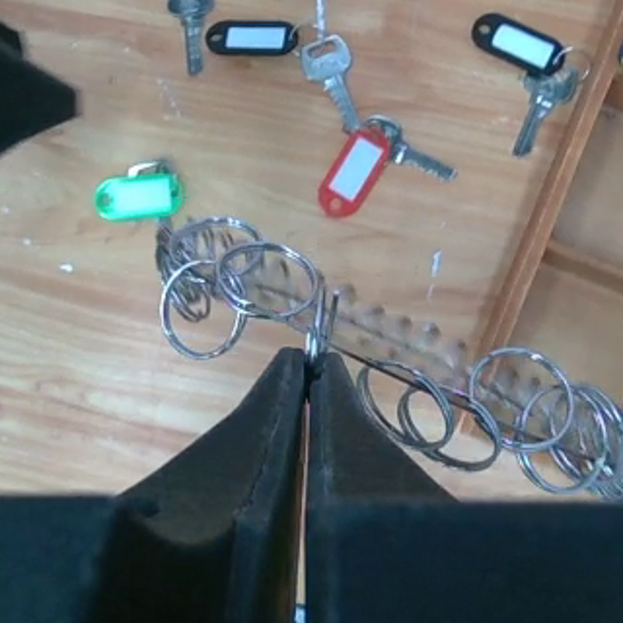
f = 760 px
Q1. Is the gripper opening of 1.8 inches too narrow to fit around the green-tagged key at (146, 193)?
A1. No

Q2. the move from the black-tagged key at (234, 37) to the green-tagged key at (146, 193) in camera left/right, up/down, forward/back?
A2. 1.7 inches to the left, 3.2 inches down, 0.2 inches back

